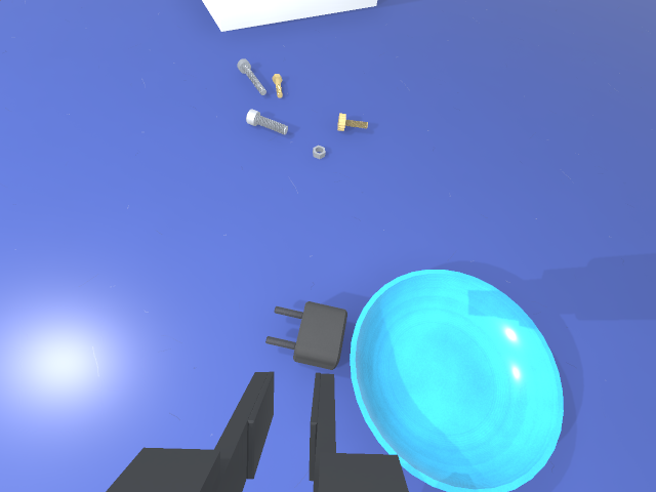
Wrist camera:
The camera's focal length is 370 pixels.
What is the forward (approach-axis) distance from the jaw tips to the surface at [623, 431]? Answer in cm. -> 10.8
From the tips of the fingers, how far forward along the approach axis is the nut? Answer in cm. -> 20.0
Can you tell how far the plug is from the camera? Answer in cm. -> 20.9
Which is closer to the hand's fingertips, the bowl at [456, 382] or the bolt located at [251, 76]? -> bowl
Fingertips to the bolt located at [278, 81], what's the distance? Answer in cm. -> 30.3
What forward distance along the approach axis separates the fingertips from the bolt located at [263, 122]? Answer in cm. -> 20.1
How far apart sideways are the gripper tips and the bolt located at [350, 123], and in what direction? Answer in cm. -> right 2.8
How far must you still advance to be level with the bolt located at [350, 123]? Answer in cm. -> 21.4
